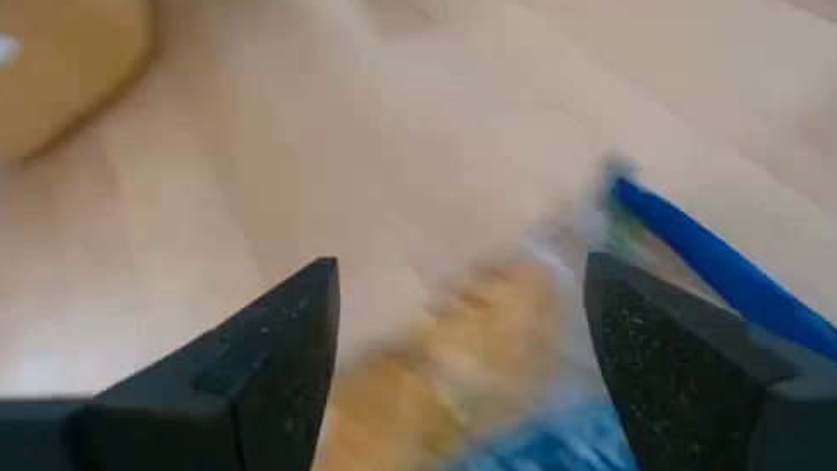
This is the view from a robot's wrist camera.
pointing at the packet at (549, 363): required horizontal and vertical move
(Unit: mm) Answer in a sentence.
Answer:
The horizontal and vertical correction to target the packet at (549, 363) is 27 mm to the right and 38 mm down.
The packet at (549, 363) is how far from the camera in mm? Answer in a sentence.
Answer:
The packet at (549, 363) appears at a camera distance of 147 mm.
